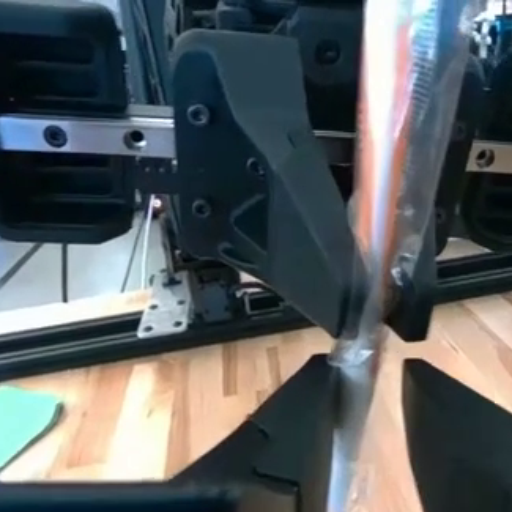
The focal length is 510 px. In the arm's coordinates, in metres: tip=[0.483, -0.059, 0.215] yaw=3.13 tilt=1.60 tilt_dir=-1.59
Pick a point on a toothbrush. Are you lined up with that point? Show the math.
Toothbrush: at (389, 142)
Where the gripper would land if lowered vertically: (369, 377)
Gap right in the picture ≈ 0.006 m
Gap up in the picture ≈ -0.006 m, ignoring height (the point only appears above the landing spot because of the viewpoint)
Picture right, in the arm's axes = (cos(yaw), sin(yaw)) = (cos(3.13), sin(3.13)) = (-1.000, 0.012)
Picture up, in the arm's axes = (-sin(yaw), cos(yaw)) = (-0.012, -1.000)
Move = gap right * picture right + gap up * picture up = 0.006 * (-1.000, 0.012) + (-0.006) * (-0.012, -1.000) = (-0.006, 0.006) m
New position = tip + move = (0.483, -0.059) + (-0.006, 0.006) = (0.477, -0.053) m
Distance to move = sqrt((-0.006)^2 + 0.006^2) = 0.008 m
Lined up (within 0.02 m)? 0.008 < 0.02, so yes
